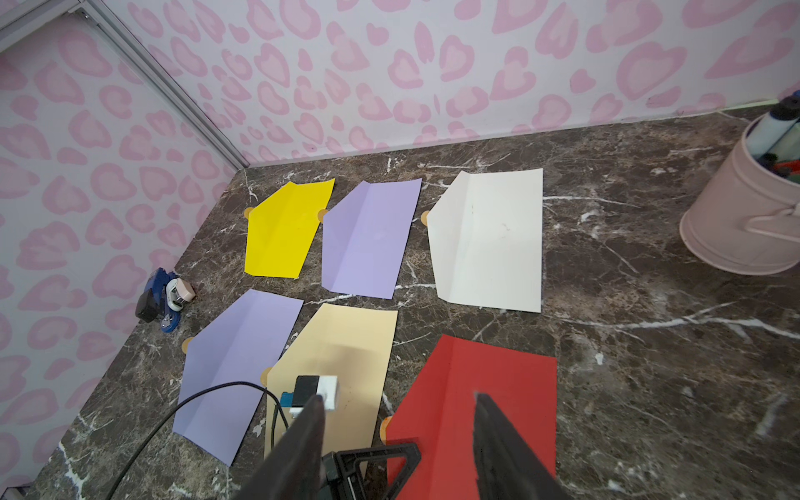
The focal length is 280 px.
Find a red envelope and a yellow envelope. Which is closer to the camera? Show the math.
Red envelope: pixel (465, 368), depth ≈ 33.1 cm
Yellow envelope: pixel (284, 223), depth ≈ 58.2 cm
Compare the depths: 33.1 < 58.2
Closer: red envelope
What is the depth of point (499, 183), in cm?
45.1
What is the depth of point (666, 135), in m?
0.398
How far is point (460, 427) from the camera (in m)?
0.303
